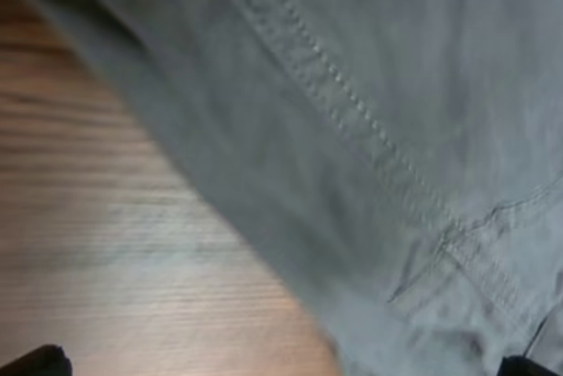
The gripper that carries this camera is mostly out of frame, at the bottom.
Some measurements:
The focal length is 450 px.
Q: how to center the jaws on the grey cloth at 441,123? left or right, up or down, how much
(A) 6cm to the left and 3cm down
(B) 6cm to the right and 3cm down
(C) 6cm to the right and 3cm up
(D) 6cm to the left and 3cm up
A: C
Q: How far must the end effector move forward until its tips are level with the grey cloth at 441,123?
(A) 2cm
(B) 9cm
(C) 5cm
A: B
